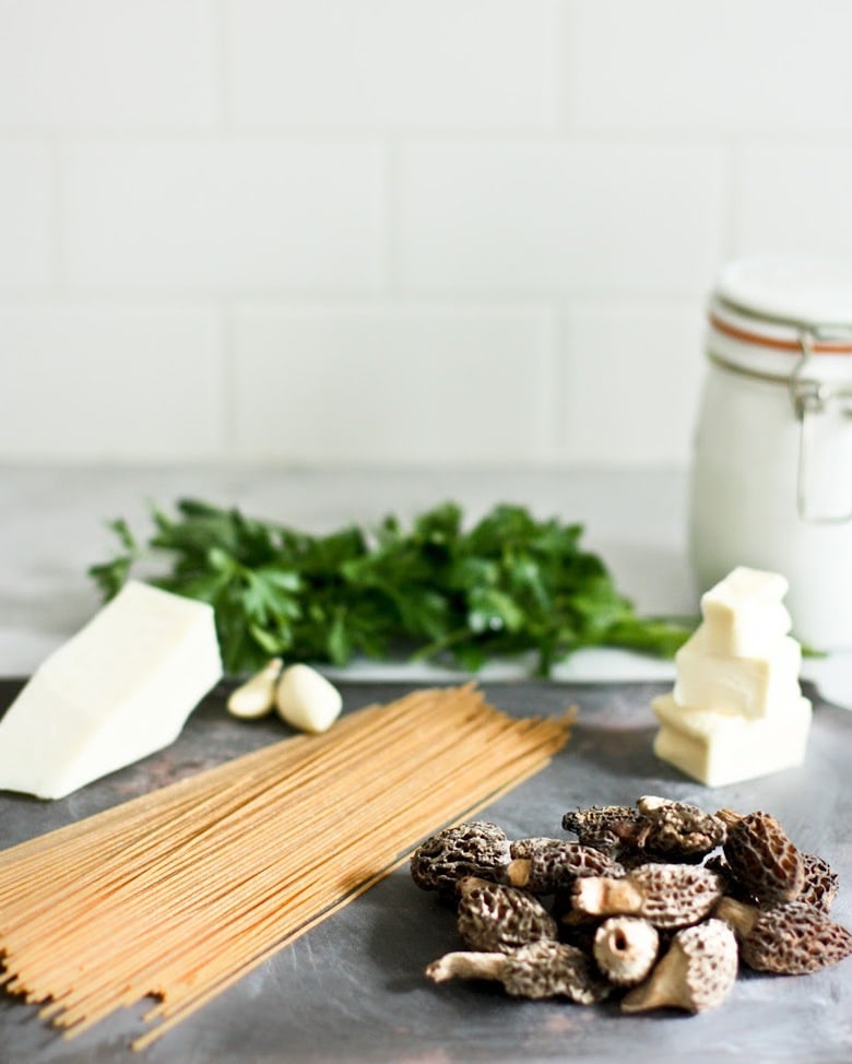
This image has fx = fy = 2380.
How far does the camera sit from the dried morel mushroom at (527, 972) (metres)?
Around 0.696 m.
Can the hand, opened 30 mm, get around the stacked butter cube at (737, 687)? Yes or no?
No.
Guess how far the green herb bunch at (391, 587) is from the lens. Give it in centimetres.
Around 88.6 cm.
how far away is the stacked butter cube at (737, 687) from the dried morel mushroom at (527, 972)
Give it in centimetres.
Around 14.8 cm.
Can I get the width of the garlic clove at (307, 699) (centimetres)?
Around 2.1 cm.
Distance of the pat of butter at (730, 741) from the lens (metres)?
Around 0.804 m.
